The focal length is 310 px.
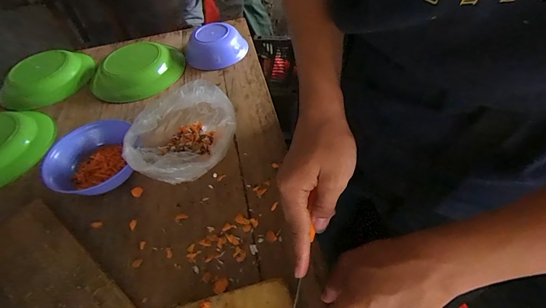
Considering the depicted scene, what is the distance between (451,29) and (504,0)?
0.036 meters

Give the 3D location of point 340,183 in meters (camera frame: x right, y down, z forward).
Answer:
(0.063, 0.028, 0.285)

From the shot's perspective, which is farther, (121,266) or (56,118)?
(56,118)

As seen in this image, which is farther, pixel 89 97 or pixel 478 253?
pixel 89 97

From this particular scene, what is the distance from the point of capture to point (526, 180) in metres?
0.290

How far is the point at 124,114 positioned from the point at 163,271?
34.6 centimetres

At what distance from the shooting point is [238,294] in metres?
0.355

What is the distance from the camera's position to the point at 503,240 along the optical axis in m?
0.228

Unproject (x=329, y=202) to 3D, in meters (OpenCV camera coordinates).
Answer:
(0.056, 0.048, 0.302)

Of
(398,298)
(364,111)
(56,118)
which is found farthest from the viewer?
(56,118)

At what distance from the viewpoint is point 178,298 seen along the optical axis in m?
0.372

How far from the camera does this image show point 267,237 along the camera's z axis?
41.2 cm

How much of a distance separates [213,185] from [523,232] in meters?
0.378

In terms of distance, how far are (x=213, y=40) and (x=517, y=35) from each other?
0.598 metres

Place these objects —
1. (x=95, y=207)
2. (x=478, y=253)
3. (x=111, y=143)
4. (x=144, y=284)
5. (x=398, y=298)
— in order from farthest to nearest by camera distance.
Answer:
(x=111, y=143)
(x=95, y=207)
(x=144, y=284)
(x=398, y=298)
(x=478, y=253)

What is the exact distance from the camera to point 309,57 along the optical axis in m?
0.324

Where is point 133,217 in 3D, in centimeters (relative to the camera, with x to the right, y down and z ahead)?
(-20.5, 9.4, 45.0)

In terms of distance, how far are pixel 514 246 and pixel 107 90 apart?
0.701 metres

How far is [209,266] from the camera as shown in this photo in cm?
39.5

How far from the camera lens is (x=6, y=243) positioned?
0.432m

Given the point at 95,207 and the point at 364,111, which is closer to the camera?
the point at 364,111

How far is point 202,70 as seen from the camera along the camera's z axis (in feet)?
2.236

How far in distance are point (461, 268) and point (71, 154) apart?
56.2cm
